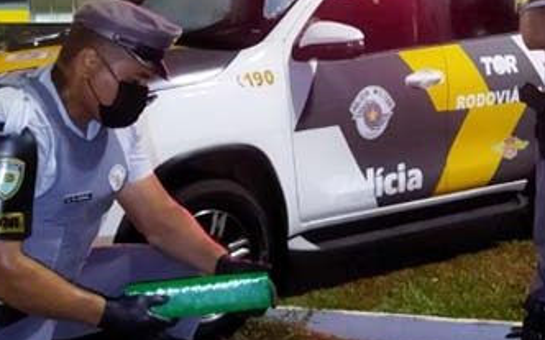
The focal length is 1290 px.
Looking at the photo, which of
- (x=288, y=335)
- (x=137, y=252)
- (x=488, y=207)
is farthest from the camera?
(x=488, y=207)

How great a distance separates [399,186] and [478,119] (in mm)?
693

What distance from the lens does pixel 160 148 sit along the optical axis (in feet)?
18.2

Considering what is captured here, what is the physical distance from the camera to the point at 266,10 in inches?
251

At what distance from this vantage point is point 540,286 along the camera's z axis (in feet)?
14.5

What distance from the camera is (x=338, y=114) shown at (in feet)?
20.5

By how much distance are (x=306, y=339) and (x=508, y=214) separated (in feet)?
6.15

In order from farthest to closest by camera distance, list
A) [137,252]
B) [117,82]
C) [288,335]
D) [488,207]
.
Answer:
[488,207] > [288,335] > [137,252] > [117,82]

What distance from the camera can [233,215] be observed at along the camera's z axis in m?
5.88

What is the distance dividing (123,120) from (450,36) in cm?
377

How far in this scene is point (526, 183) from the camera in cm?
744

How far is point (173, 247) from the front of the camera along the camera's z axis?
12.9 ft

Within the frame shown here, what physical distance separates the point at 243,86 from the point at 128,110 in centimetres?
247

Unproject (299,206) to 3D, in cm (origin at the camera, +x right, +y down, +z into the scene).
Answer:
(13, 17, 618)

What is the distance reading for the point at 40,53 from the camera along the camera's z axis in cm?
609

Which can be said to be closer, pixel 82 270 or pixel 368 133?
pixel 82 270

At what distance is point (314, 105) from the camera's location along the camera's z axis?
6.16 metres

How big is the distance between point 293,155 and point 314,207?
0.31 meters

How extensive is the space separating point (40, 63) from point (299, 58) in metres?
1.22

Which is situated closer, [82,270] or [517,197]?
[82,270]

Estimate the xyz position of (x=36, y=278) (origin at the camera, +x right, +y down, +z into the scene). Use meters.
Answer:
(-0.61, 0.28, 3.32)

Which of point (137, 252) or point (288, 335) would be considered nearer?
point (137, 252)

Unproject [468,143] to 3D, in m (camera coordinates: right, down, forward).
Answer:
(1.06, -0.14, 6.95)
